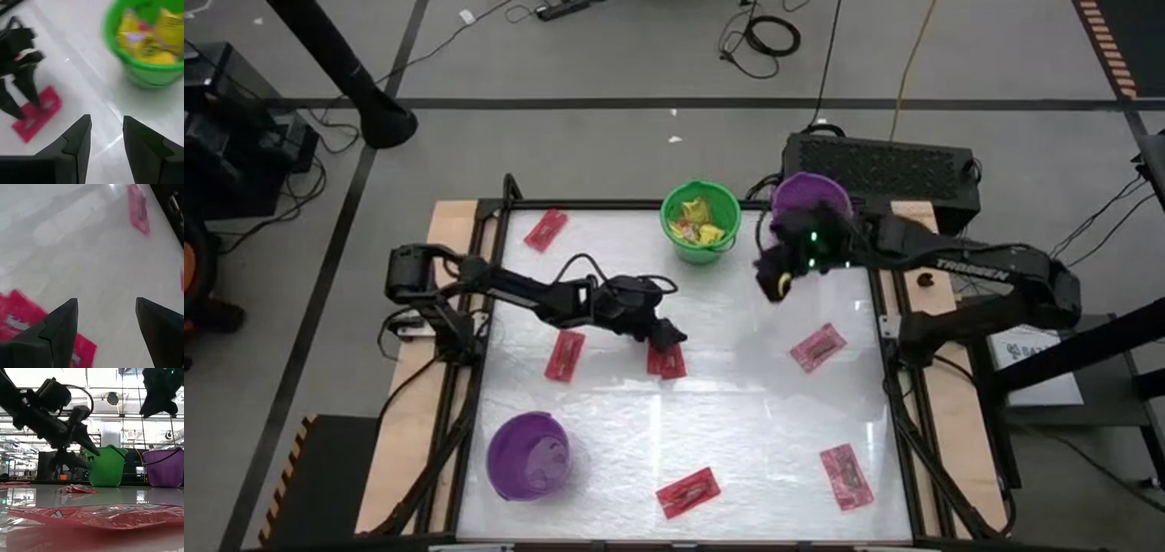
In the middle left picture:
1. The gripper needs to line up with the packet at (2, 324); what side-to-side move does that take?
Something like 7.4 cm to the left.
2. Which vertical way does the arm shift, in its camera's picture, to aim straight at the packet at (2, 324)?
Needs to go down.
